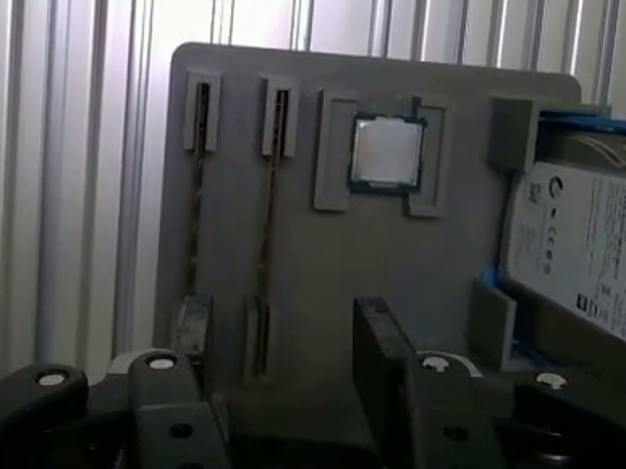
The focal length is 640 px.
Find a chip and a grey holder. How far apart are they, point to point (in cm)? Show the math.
Chip: at (385, 154), depth ≈ 30.3 cm
Grey holder: at (455, 97), depth ≈ 31.3 cm
Offset across the image ≈ 4.6 cm
Depth offset = 31.3 - 30.3 = 1.0 cm
Distance = √(offset across the image² + depth offset²) = √(4.6² + 1.0²) = 4.7 cm
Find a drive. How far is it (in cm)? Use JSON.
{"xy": [600, 257], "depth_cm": 24.4}
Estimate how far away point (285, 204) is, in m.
0.31
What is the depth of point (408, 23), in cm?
31.7
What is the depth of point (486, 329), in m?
0.31
